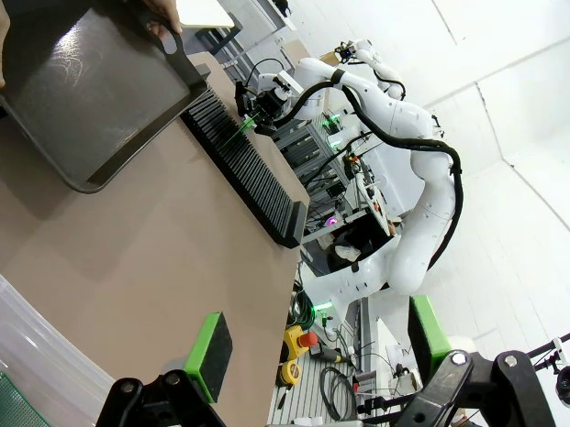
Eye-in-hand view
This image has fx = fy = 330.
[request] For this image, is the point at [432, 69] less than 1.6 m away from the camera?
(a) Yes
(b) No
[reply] b
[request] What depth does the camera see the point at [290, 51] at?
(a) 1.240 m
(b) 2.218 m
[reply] b
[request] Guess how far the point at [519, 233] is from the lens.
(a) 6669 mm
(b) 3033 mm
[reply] b
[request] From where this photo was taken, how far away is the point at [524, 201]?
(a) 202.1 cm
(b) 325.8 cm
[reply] b
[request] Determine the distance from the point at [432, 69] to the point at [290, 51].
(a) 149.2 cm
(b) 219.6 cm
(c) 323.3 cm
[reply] b
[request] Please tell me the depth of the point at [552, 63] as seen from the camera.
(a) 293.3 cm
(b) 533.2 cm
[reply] a
